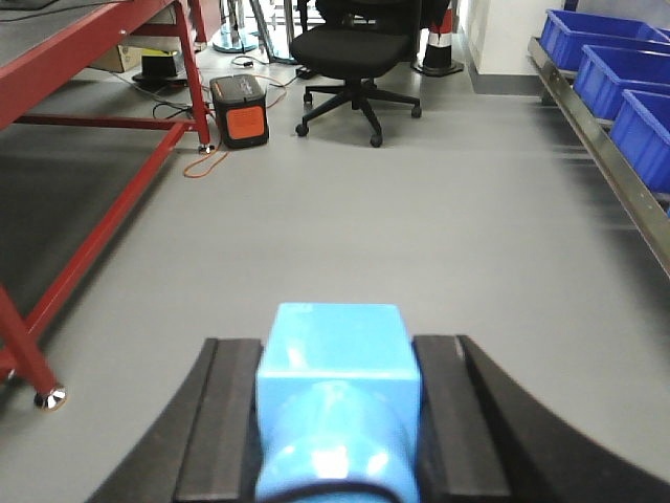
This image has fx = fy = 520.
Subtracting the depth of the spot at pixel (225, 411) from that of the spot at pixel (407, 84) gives 2.84 m.
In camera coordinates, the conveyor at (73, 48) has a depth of 1.36 m.
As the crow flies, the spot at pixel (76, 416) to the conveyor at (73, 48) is 0.95 m.
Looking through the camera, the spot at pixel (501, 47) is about 2.63 m away.
